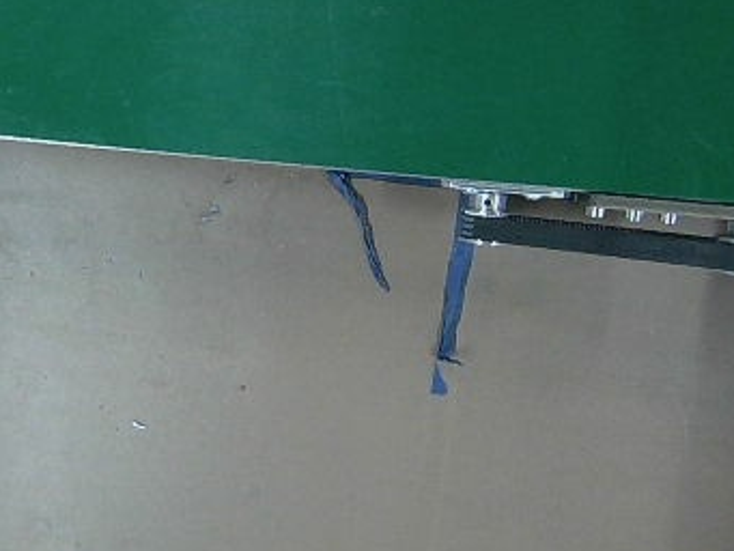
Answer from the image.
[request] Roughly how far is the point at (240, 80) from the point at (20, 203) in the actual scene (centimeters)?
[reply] Around 14.1 centimeters.
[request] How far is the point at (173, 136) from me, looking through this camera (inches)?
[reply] Around 15.0 inches.
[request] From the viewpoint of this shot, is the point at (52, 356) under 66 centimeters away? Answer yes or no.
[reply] Yes.
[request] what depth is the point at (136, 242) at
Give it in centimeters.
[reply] Around 46.0 centimeters.
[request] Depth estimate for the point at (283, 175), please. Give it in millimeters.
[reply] Around 458 millimeters.
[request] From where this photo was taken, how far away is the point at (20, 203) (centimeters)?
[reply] Around 45.4 centimeters.
